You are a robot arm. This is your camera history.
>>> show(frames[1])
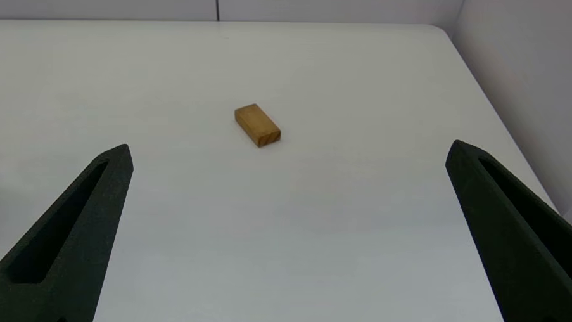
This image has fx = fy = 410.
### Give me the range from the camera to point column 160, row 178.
40.8 centimeters.

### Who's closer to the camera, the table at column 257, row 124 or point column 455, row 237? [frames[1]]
Point column 455, row 237.

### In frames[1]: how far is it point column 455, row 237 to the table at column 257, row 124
22.8 centimeters.

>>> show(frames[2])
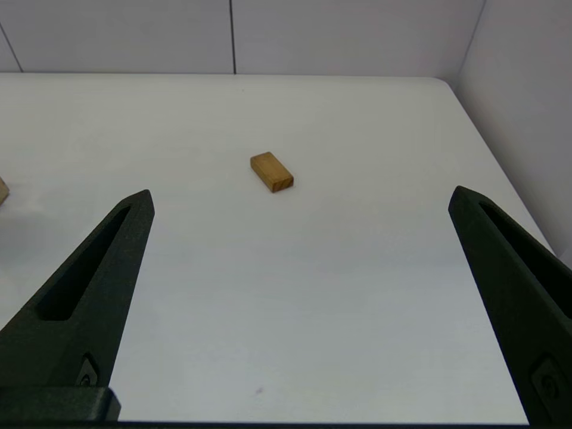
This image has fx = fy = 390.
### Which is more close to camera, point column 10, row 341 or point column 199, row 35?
Point column 10, row 341.

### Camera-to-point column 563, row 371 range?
7.5 centimeters.

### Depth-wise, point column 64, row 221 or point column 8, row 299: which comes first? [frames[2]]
Point column 8, row 299.

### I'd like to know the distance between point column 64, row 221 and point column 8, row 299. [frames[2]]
10.0 centimeters.

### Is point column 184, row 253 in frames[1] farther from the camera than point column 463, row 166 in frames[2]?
No.

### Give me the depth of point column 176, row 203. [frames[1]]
38.3 centimeters.

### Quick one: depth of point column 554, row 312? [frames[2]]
7.9 centimeters.

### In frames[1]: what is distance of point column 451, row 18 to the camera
67.0 centimeters.

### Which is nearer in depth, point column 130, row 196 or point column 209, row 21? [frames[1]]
Point column 130, row 196.

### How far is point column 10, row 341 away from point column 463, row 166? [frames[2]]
52.7 centimeters.

